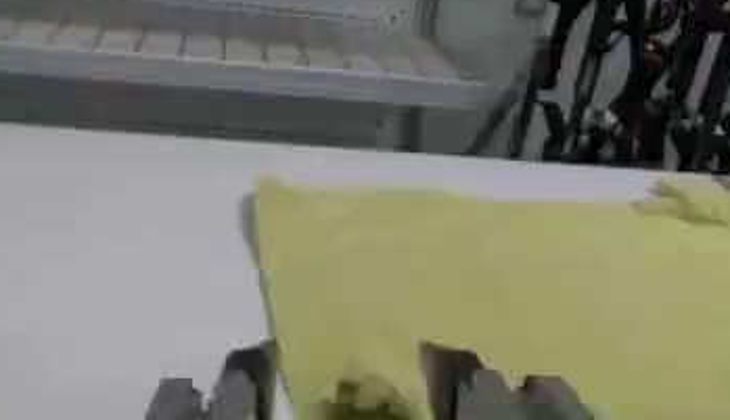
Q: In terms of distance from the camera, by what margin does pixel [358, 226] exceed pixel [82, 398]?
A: about 14.7 cm
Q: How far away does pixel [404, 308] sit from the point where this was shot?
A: about 31.5 cm
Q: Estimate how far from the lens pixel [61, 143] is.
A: about 42.7 cm
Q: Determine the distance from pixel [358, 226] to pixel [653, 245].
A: about 18.0 cm
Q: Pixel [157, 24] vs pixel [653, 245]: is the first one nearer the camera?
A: nope
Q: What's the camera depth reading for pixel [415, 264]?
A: about 35.7 cm
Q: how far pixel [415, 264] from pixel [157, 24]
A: about 80.9 cm
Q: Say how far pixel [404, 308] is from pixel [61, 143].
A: about 25.5 cm
